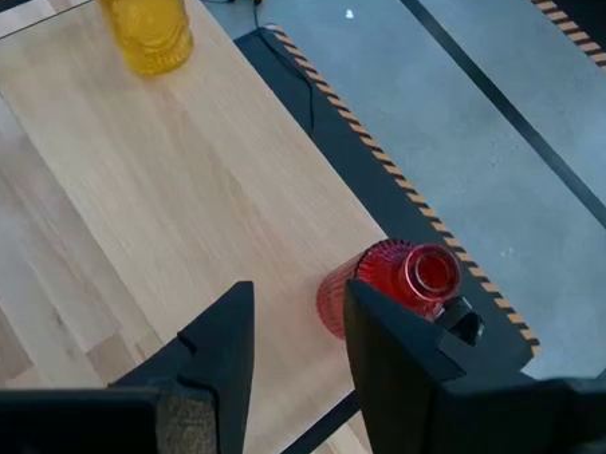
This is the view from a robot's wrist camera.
Question: Quick check: how far is the point at (x=170, y=146) from the point at (x=201, y=143)?
[1] 26 mm
[2] 48 mm
[3] 14 mm
Answer: [1] 26 mm

Question: Camera-to-point at (x=578, y=338) range?
[1] 1555 mm
[2] 3401 mm
Answer: [1] 1555 mm

Question: Which object, the point at (x=14, y=87) or the point at (x=514, y=192), has more distance to the camera?
[1] the point at (x=14, y=87)
[2] the point at (x=514, y=192)
Answer: [2] the point at (x=514, y=192)

